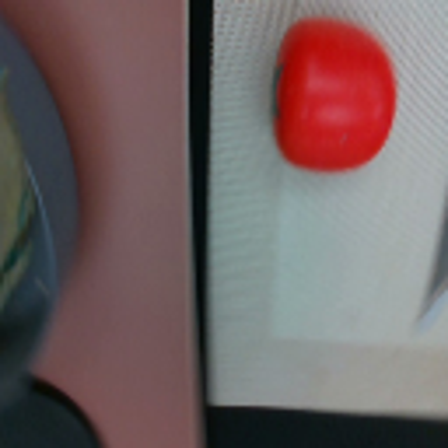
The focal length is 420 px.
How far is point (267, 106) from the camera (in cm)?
22.3
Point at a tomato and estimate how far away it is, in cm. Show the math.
Position in the image: (334, 92)
Edge pixels: (278, 94), (393, 94)
Size in pixels = 393 - 278 = 115 px
Actual size ≈ 5.2 cm
Depth = focal length * actual size / size in pixels = 420 * 5.2 / 115 = 19.0 cm
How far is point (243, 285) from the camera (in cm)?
25.5
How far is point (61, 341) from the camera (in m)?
0.238
